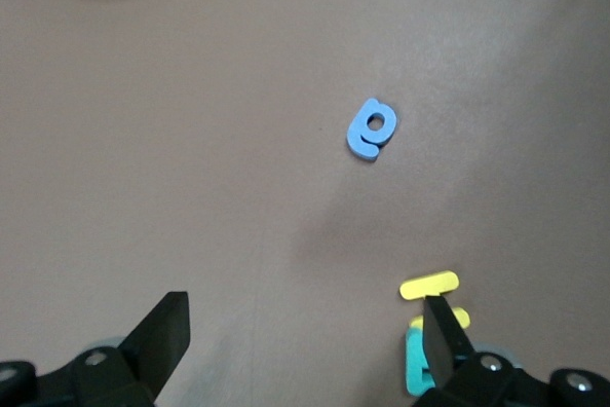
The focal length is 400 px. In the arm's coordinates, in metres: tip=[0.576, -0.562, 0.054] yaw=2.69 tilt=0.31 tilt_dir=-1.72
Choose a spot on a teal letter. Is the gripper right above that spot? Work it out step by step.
Teal letter: pixel (417, 371)
Going straight down, the gripper lands at: (324, 297)
Error right in the picture ≈ 0.048 m
Error up in the picture ≈ -0.035 m
Picture right, in the arm's axes = (cos(yaw), sin(yaw)) = (cos(2.69), sin(2.69)) = (-0.900, 0.436)
Picture up, in the arm's axes = (-sin(yaw), cos(yaw)) = (-0.436, -0.900)
Move = error right * picture right + error up * picture up = 0.048 * (-0.900, 0.436) + (-0.035) * (-0.436, -0.900) = (-0.028, 0.052) m
Target = tip + move = (0.576, -0.562) + (-0.028, 0.052) = (0.548, -0.510) m
Distance to move = sqrt((-0.028)^2 + 0.052^2) = 0.059 m
Lined up (within 0.02 m)? 0.059 >= 0.02, so no
